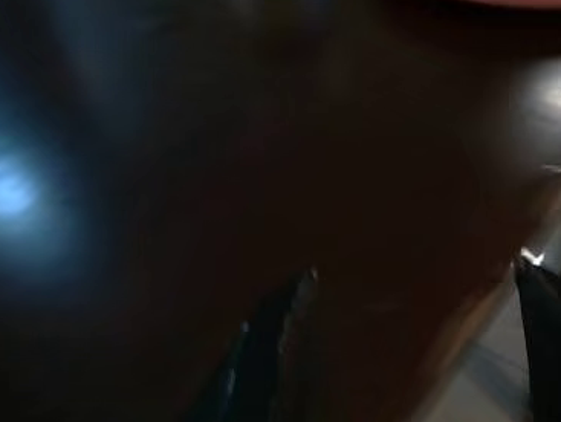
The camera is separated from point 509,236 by 23.3cm.
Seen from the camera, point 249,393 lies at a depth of 7.9cm.
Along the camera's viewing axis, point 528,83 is 30.8cm out.
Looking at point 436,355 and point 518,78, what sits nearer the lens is point 436,355.
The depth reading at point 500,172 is 26.2cm.
